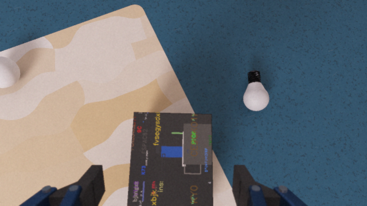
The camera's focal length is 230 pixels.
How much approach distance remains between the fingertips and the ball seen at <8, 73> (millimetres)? 146 mm.
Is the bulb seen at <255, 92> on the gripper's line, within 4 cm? No.
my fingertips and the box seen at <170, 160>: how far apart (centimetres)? 6.2 cm.
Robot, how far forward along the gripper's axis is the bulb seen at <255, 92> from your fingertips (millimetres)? 148 mm.
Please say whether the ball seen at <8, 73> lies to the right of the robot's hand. No.
